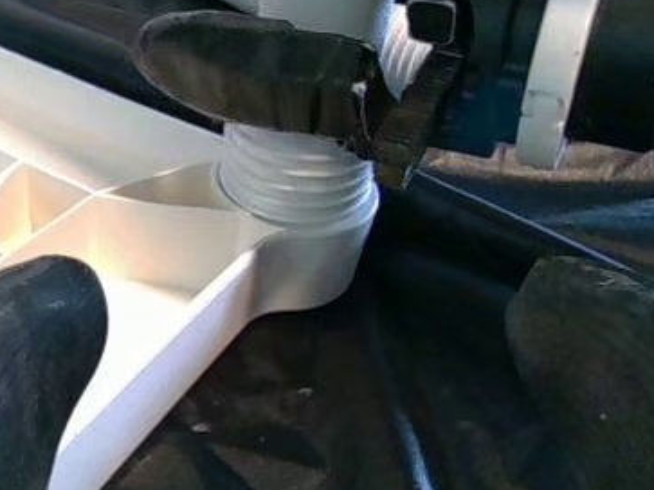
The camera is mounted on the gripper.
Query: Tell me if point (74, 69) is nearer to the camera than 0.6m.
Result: yes
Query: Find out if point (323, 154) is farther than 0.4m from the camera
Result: no
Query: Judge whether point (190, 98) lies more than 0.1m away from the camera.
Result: yes
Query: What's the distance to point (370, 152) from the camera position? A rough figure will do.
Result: around 0.18m
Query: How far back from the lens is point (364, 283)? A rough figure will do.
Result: around 0.24m
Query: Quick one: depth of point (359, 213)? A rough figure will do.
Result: around 0.22m
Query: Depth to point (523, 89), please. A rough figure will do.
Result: around 0.17m
